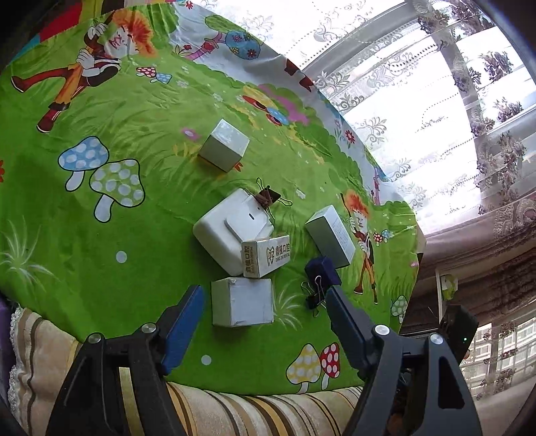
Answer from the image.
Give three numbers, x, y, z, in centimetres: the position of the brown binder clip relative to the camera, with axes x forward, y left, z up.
(22.7, -0.5, 3.7)
